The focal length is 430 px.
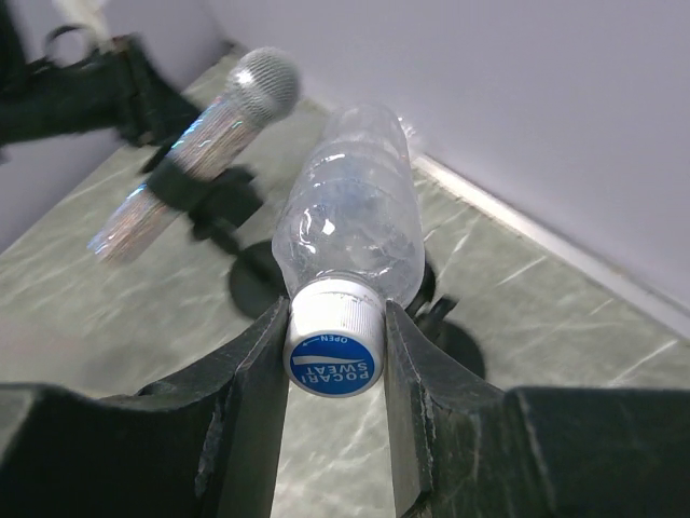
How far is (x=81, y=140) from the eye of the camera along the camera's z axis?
69.6cm

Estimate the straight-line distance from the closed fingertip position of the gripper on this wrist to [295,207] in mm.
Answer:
42

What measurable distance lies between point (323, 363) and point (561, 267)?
1.434ft

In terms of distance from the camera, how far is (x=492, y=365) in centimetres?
45.6

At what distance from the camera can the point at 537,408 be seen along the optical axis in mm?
32

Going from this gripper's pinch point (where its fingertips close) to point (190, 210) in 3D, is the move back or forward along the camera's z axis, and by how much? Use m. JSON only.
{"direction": "forward", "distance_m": 0.208}

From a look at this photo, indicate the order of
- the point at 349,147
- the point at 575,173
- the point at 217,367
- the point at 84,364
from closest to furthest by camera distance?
the point at 217,367 < the point at 349,147 < the point at 575,173 < the point at 84,364

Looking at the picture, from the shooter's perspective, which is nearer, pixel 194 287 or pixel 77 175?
pixel 194 287

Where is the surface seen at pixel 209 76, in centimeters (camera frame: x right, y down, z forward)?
(-25.0, -31.5, 73.5)

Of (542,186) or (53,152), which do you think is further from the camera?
(53,152)

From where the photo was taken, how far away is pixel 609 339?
1.454ft

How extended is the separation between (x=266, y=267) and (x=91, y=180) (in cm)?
38.3

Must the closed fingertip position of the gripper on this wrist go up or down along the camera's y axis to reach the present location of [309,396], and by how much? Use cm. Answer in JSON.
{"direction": "down", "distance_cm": 14.0}

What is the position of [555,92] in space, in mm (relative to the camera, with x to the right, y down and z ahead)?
(169, -137, 350)

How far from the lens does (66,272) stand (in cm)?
62.3

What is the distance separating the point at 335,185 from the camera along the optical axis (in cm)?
16.0

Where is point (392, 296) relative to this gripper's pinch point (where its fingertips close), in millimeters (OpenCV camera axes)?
(20, -4, 8)

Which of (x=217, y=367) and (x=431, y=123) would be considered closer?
(x=217, y=367)

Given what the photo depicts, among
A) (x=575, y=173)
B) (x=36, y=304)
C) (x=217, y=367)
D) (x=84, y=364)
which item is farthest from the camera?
(x=36, y=304)

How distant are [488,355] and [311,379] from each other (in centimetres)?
37.7

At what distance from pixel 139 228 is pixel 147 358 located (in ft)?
0.861

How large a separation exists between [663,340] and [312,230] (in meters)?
0.446

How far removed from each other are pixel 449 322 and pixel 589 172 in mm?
205

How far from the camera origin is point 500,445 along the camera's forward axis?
1.47 inches

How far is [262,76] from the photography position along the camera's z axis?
0.287 metres

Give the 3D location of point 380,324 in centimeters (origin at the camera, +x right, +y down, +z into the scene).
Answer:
(0.8, 2.1, 12.9)

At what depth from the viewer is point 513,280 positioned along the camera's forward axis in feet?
1.601
